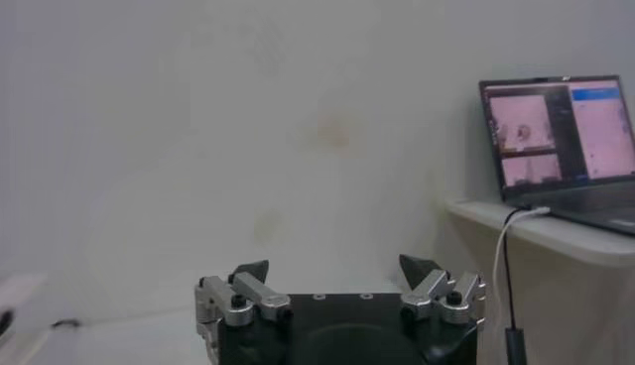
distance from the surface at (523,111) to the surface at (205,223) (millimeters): 733
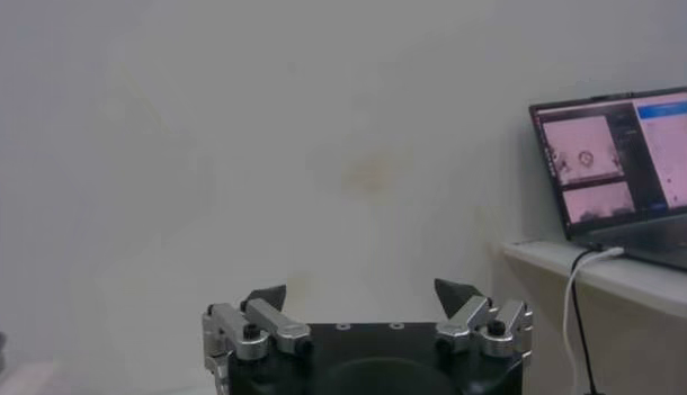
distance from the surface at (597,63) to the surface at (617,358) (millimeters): 629
